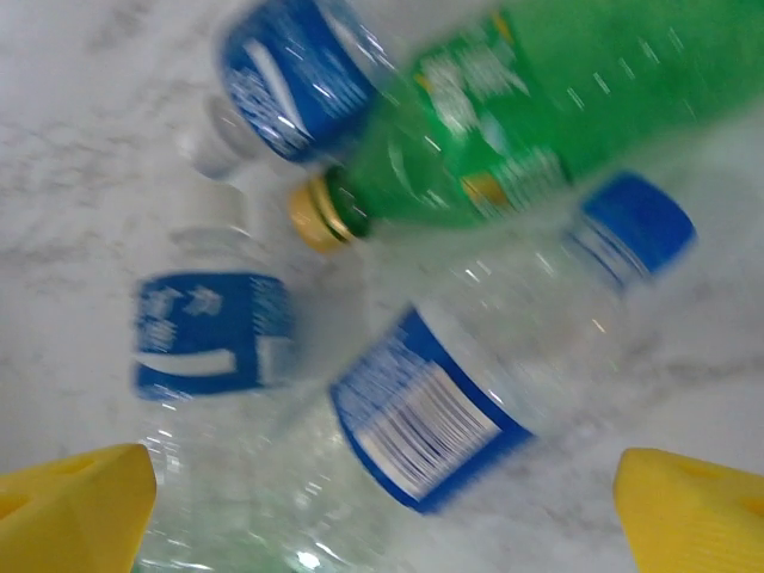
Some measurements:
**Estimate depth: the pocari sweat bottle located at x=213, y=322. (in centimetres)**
Depth: 17.3 cm.

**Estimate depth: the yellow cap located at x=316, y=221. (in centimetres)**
Depth: 17.0 cm.

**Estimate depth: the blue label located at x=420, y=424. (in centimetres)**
Depth: 13.4 cm.

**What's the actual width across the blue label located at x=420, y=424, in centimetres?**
4.8 cm wide.

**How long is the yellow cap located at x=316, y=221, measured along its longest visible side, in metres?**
Looks like 0.027 m.

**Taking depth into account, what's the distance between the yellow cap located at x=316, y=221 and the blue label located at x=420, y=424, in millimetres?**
81 mm or so.

